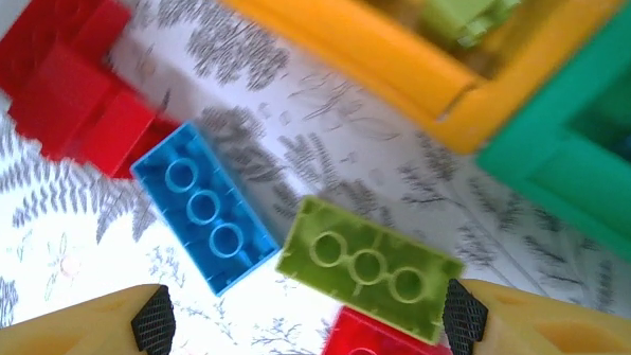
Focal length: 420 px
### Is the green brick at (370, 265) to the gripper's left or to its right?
It's right for the green brick at (370, 265).

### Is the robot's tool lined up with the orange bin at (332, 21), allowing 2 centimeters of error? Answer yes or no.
No.

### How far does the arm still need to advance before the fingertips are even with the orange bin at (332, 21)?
About 82 millimeters along the axis.

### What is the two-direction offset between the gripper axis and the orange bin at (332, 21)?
To center the orange bin at (332, 21) on the tool axis, the gripper moves 10 millimeters right and 49 millimeters up.

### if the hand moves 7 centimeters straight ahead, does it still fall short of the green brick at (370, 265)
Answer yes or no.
No.

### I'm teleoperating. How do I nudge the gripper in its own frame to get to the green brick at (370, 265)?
Move the gripper 24 millimeters right, 36 millimeters down and 52 millimeters forward.

